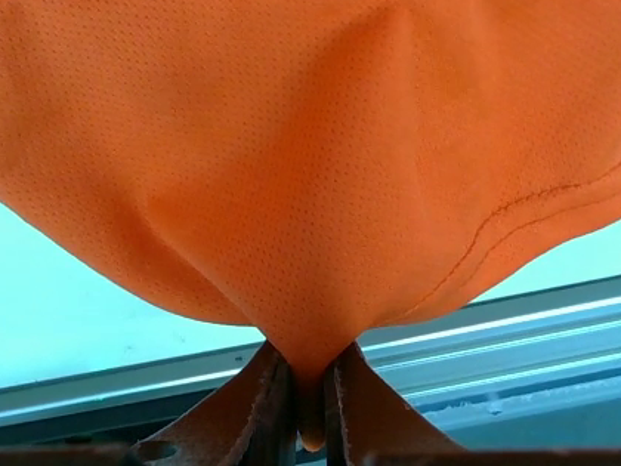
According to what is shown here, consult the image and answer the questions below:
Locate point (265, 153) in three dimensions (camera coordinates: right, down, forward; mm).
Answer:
(-10, -19, 136)

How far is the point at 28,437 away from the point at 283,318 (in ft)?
0.63

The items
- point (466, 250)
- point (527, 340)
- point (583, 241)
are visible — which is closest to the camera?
point (466, 250)

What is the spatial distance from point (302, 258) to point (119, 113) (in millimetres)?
54

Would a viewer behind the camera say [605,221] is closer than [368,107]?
No

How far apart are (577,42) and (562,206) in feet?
0.16

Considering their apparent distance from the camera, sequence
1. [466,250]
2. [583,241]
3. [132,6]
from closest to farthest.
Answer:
[132,6]
[466,250]
[583,241]

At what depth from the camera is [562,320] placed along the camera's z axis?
0.24m

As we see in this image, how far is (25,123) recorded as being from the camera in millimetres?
133

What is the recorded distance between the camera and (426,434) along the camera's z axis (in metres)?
0.08

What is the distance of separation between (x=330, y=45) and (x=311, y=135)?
20mm

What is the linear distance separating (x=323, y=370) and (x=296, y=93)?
6.3 centimetres

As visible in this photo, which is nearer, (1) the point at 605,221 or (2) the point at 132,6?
(2) the point at 132,6

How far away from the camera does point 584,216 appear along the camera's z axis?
6.57 inches

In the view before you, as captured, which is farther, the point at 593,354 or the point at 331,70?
the point at 593,354

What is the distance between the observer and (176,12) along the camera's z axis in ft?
0.40

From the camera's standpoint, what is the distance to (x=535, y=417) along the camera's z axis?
0.983 feet

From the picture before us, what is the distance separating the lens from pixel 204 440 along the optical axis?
0.08 meters

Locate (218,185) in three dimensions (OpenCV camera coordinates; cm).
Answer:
(-2.2, -1.1, 13.9)

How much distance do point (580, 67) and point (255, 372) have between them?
105 mm

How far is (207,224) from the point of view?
5.42 inches

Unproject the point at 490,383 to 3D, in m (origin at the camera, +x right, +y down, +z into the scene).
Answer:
(0.086, 0.072, 0.271)

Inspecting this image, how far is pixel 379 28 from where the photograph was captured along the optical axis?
4.90 inches
